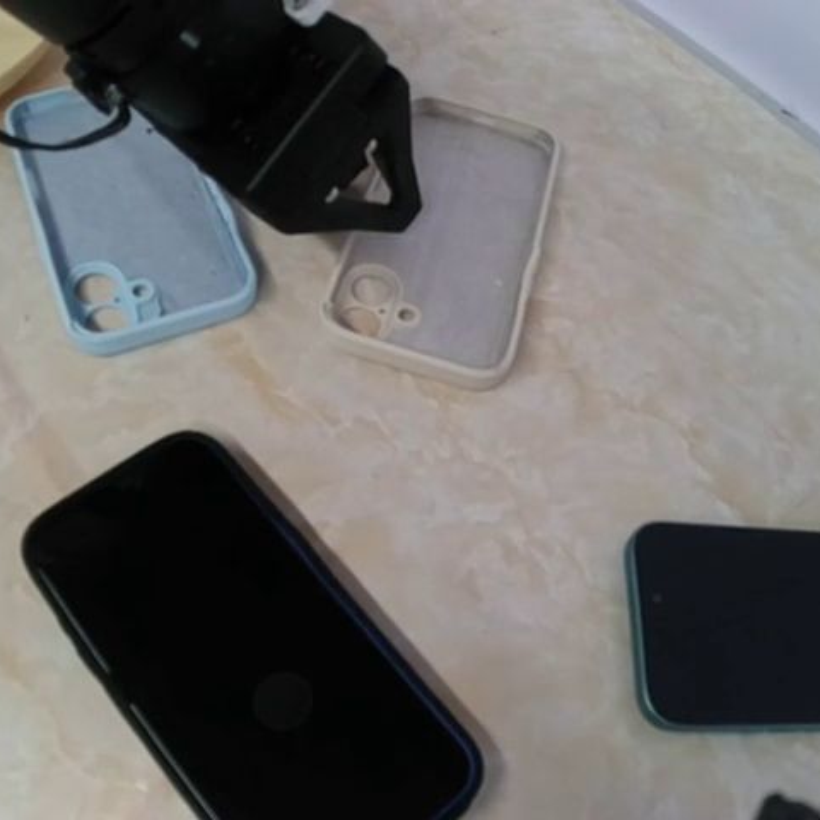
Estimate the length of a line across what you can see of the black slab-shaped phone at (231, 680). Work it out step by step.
Actual size ~ 7.6 cm
Endpoints: (149, 749), (343, 587)
Size in pixels = sqrt((343 - 149)**2 + (749 - 587)**2) = 253 px
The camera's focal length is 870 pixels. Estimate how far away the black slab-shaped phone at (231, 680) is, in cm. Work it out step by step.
Depth = focal length * actual size / size in pixels = 870 * 7.6 / 253 = 26.1 cm
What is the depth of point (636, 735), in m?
0.259
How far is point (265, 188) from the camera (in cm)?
26.3
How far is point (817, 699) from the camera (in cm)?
25.9
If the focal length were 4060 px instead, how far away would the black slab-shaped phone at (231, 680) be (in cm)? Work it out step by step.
Depth = focal length * actual size / size in pixels = 4060 * 7.6 / 253 = 122.0 cm
